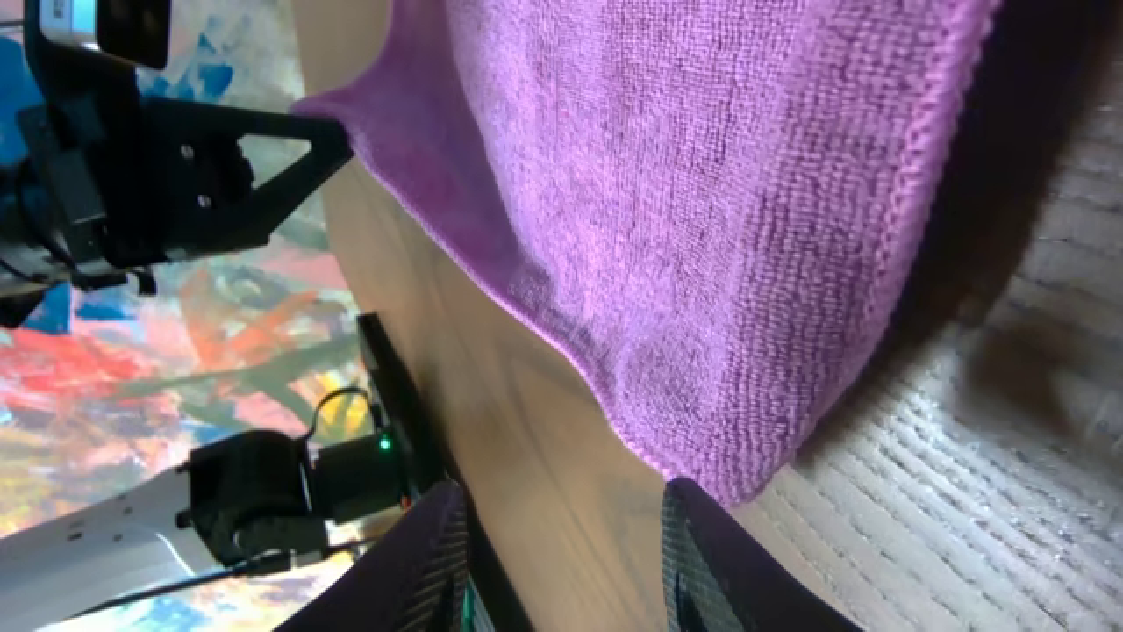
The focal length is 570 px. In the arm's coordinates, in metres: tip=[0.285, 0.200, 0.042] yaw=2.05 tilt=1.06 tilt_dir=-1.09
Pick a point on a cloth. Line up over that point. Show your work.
Cloth: at (720, 460)
Going straight down, the gripper lands at: (717, 455)
Error right in the image ≈ 0.001 m
Error up in the image ≈ 0.000 m
Image right, in the arm's axes = (cos(yaw), sin(yaw)) = (cos(2.05), sin(2.05)) = (-0.461, 0.887)
Image up, in the arm's axes = (-sin(yaw), cos(yaw)) = (-0.887, -0.461)
Move = error right × image right + error up × image up = 0.001 × (-0.461, 0.887) + 0.000 × (-0.887, -0.461) = (0.000, 0.001) m
New position = tip + move = (0.285, 0.200) + (0.000, 0.001) = (0.285, 0.201) m
Distance to move = √(0.000² + 0.001²) = 0.001 m
Lined up before the move (within 0.02 m)? 0.001 < 0.02, so yes
